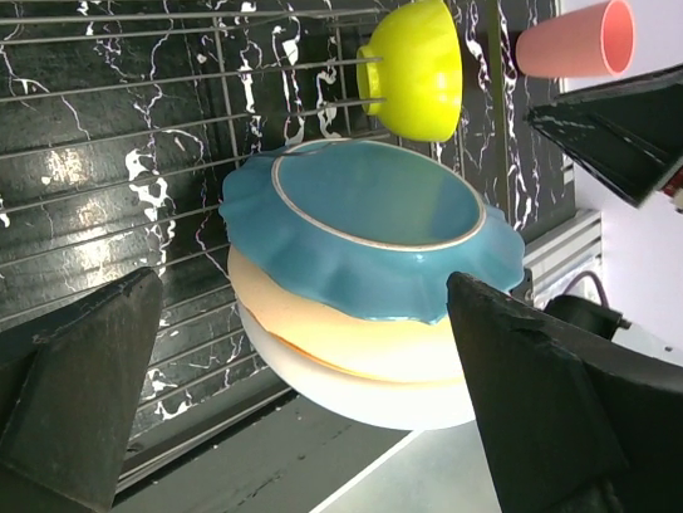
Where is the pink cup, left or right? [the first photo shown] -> Right.
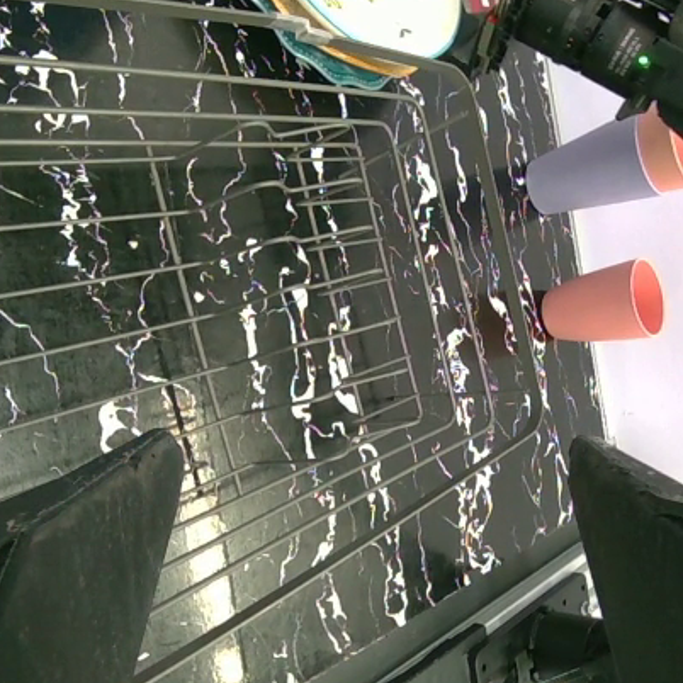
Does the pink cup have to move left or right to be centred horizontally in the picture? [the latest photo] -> Left.
